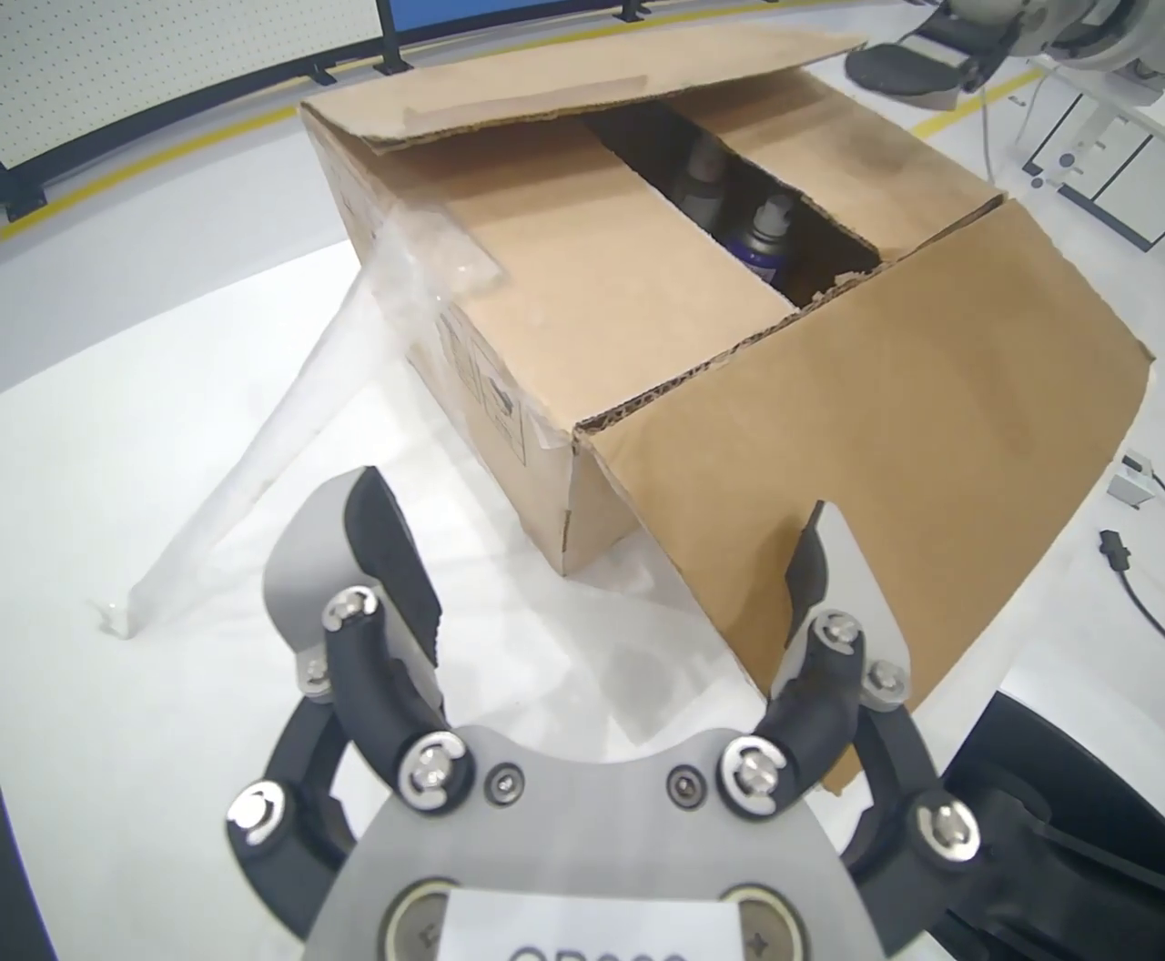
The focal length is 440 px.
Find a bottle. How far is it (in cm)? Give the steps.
Pixel: (697, 191)
Endpoints: (681, 172), (723, 188)
Size in the image = √((723 - 681)² + (188 - 172)²) = 45 px
Physical size ≈ 3.2 cm
Depth = focal length · physical size / size in the image = 440 · 3.2 / 45 = 31.3 cm
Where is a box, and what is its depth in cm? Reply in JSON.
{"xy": [932, 375], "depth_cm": 17.0}
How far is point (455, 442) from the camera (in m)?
0.303
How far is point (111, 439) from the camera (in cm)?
28.3
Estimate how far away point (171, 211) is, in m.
1.234
